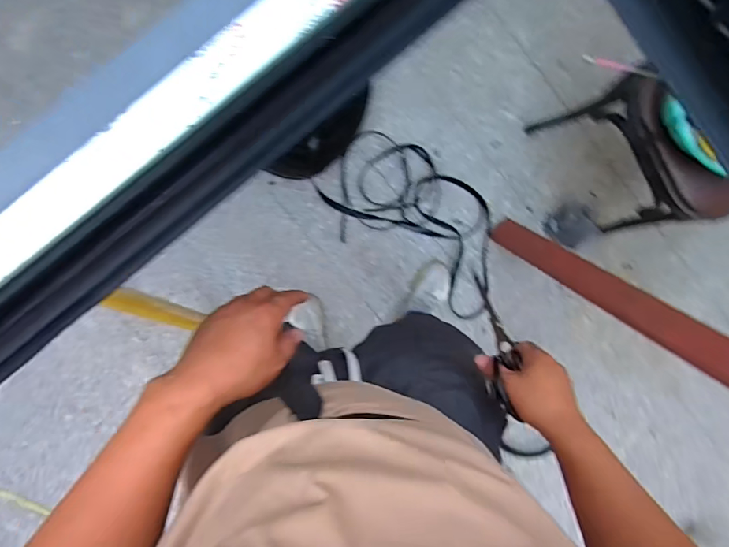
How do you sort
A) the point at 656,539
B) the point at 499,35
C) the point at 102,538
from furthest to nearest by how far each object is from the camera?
the point at 499,35, the point at 656,539, the point at 102,538

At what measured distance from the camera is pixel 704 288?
1.562m

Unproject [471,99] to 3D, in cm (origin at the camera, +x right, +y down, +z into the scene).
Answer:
(34.0, -55.1, 143.9)

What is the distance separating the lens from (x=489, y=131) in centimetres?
146.6

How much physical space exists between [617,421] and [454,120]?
117.2 cm

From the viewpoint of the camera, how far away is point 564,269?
52.15 inches

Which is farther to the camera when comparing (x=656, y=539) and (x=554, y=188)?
(x=554, y=188)

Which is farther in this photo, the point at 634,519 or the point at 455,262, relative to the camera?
the point at 455,262

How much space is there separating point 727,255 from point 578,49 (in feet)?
2.644

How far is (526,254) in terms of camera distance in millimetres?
1426

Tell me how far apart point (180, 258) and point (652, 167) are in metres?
1.301

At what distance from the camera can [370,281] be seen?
143.8 centimetres

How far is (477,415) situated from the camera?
62.2cm

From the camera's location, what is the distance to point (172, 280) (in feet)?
4.577

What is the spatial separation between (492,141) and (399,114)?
32.0 cm

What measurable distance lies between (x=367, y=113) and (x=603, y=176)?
88.8 cm

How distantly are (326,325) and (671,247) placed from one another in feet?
3.984

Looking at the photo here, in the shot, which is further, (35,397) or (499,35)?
(499,35)

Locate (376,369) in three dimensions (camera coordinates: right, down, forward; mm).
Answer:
(17, 136, 644)

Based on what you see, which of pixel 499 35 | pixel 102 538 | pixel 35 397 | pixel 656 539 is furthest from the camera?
pixel 499 35

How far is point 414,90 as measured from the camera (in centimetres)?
139.4

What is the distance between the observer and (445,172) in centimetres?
145.5

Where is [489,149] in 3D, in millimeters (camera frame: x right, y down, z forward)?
(406, -403, 1472)
